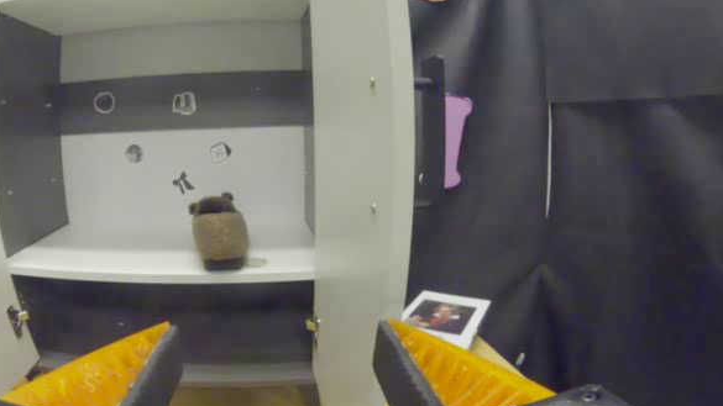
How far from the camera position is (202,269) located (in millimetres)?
488

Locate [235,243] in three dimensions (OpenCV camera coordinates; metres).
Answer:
(-0.164, 0.063, 0.500)

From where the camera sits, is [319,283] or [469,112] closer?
[319,283]

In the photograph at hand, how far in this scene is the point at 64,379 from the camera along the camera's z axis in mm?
81

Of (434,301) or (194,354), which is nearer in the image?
(194,354)

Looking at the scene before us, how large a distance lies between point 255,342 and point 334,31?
54.7cm

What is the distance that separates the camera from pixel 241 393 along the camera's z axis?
61.7 centimetres

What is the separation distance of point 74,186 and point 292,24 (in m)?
0.58

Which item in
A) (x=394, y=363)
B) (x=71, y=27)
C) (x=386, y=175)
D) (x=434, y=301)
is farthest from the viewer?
(x=434, y=301)

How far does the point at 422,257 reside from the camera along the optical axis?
3.798 feet

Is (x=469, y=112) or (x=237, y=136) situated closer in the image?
(x=237, y=136)

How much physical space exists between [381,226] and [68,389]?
0.23 meters

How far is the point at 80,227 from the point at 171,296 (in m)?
0.24

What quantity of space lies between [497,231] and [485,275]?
0.541 ft

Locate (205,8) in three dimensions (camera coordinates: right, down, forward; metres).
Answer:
(-0.249, -0.376, 0.553)

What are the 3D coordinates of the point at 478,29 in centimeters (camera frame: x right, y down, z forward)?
(39.1, -58.7, 107.5)

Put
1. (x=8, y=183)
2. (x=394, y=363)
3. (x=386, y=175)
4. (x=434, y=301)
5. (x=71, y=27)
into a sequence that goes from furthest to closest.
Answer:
(x=434, y=301) > (x=71, y=27) > (x=8, y=183) > (x=386, y=175) > (x=394, y=363)

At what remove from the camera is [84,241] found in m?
0.55

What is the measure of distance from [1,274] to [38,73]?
1.331 feet

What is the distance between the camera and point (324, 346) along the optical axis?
1.557 ft

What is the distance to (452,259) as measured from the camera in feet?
3.88

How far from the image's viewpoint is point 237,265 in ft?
1.66

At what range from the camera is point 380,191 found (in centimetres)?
27.6
